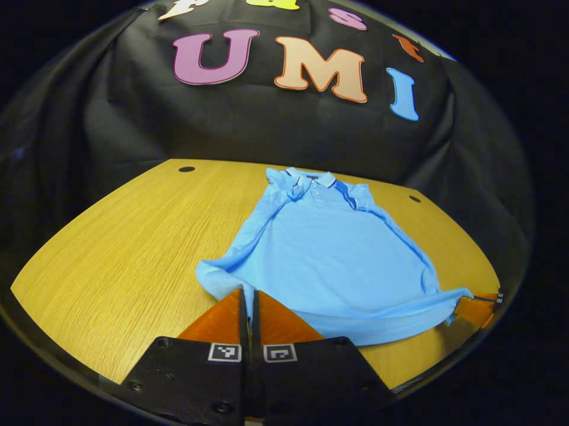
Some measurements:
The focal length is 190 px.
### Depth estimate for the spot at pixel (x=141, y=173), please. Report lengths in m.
0.545m.

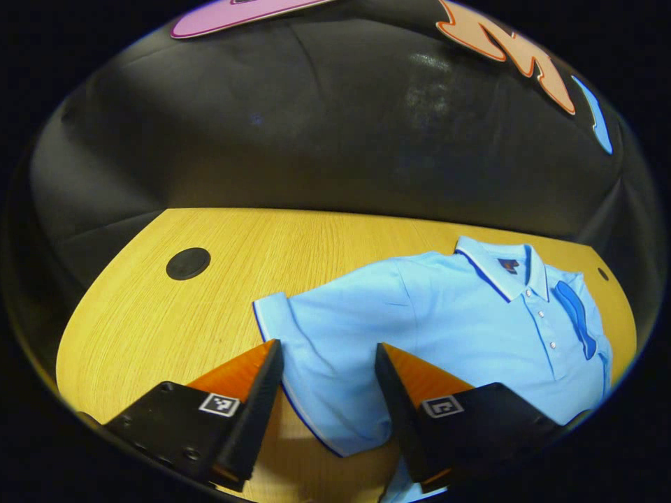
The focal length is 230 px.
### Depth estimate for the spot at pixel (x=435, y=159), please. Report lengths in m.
0.238m.

